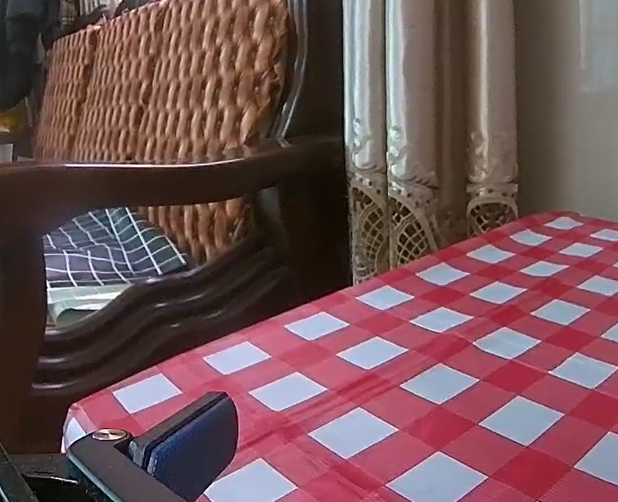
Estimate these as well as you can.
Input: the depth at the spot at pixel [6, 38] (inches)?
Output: In this image, the depth of the spot at pixel [6, 38] is roughly 74.6 inches.
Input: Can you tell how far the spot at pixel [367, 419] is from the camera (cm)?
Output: The depth of the spot at pixel [367, 419] is 30.5 centimetres.
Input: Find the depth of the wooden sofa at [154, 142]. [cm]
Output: Seen from the camera, the wooden sofa at [154, 142] lies at a depth of 111.7 centimetres.
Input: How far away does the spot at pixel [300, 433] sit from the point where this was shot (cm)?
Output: From the viewpoint of this photo, the spot at pixel [300, 433] is 29.8 centimetres away.
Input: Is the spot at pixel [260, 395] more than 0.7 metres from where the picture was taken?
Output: No
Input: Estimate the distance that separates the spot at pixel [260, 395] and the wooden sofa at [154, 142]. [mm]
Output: The spot at pixel [260, 395] and the wooden sofa at [154, 142] are 870 millimetres apart.
